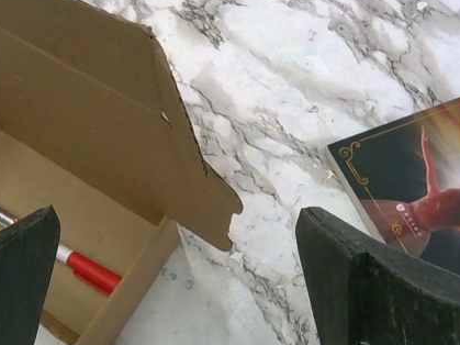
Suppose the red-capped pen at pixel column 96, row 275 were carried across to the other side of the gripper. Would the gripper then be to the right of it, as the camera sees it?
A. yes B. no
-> B
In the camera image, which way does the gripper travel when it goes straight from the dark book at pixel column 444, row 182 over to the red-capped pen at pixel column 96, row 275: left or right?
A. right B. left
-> B
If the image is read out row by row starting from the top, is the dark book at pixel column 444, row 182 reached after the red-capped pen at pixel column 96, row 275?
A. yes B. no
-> B
